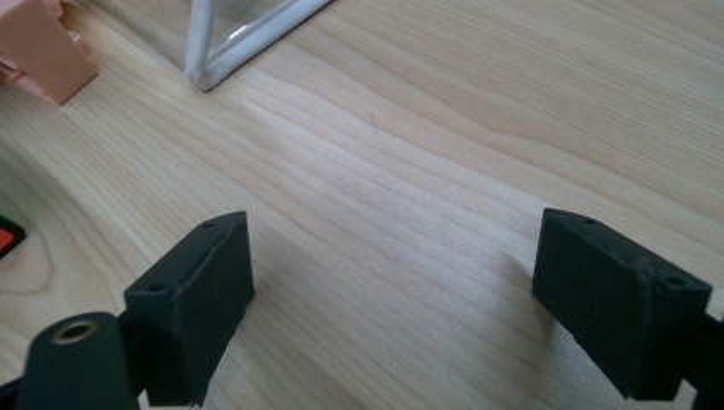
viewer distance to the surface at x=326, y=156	12.4 cm
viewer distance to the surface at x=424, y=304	10.1 cm
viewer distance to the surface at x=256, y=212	11.4 cm
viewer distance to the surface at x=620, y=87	13.9 cm
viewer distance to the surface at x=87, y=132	12.9 cm
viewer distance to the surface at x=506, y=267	10.5 cm
